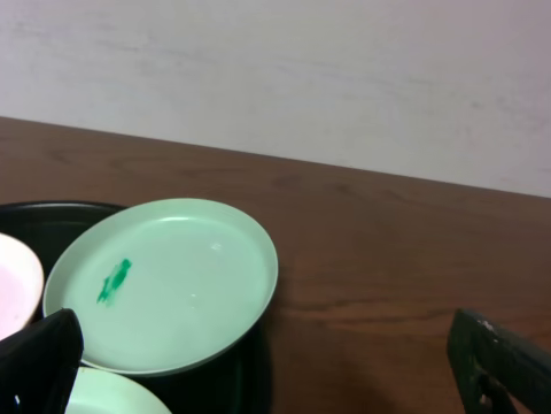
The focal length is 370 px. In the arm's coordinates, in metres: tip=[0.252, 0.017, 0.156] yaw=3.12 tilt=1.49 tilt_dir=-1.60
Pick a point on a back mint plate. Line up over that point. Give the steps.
Back mint plate: pixel (164, 285)
Where the gripper would land: below the image
Error right in the image ≈ -0.068 m
Error up in the image ≈ 0.173 m
Image right, in the arm's axes = (cos(yaw), sin(yaw)) = (cos(3.12), sin(3.12)) = (-1.000, 0.022)
Image up, in the arm's axes = (-sin(yaw), cos(yaw)) = (-0.022, -1.000)
Move = error right × image right + error up × image up = -0.068 × (-1.000, 0.022) + 0.173 × (-0.022, -1.000) = (0.064, -0.174) m
New position = tip + move = (0.252, 0.017) + (0.064, -0.174) = (0.316, -0.157) m
Distance to move = √(0.064² + (-0.174)²) = 0.185 m
Already lined up (within 0.02 m)? 0.185 ≥ 0.02, so no
